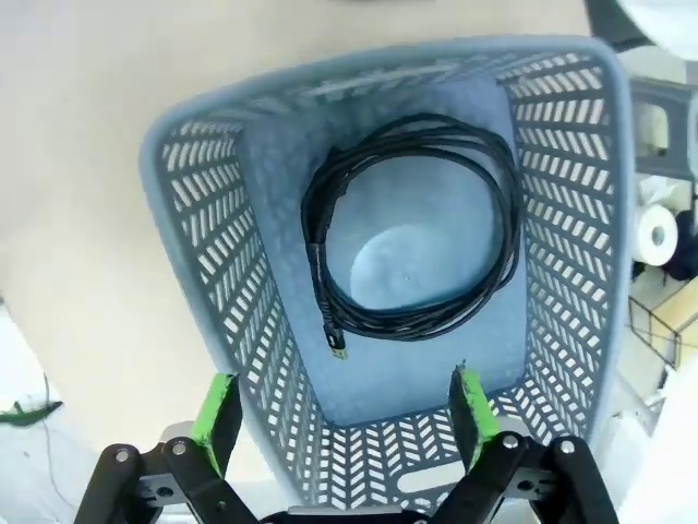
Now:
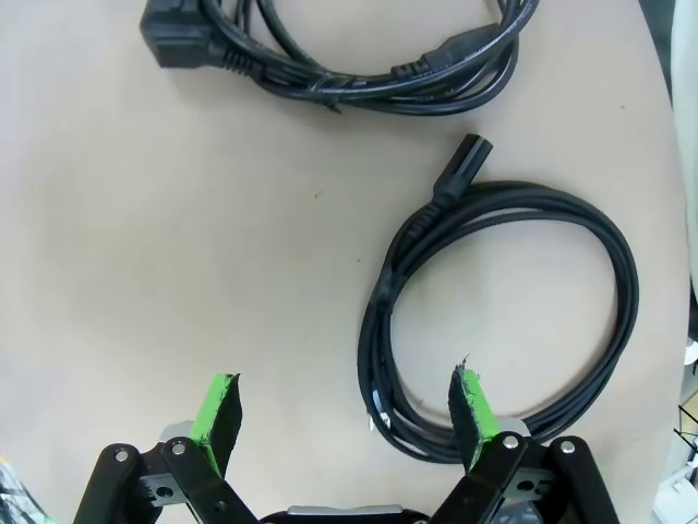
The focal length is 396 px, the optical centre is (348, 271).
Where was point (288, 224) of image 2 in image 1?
out of view
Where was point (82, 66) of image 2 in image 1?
out of view
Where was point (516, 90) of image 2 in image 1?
out of view
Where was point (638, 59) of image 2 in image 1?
out of view
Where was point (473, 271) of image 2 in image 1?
out of view
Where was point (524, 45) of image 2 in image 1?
out of view
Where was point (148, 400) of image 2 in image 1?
out of view
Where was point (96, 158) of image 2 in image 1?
out of view
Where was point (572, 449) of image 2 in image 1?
on the gripper
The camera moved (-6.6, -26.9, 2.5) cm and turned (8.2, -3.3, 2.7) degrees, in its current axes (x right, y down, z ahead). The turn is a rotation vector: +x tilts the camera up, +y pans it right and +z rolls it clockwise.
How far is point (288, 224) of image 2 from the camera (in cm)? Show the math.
Match in image 1: out of view, so can't triangulate
Depth ≈ 19.0 cm
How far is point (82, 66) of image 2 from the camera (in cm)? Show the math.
Match in image 1: out of view, so can't triangulate
Depth ≈ 16.6 cm
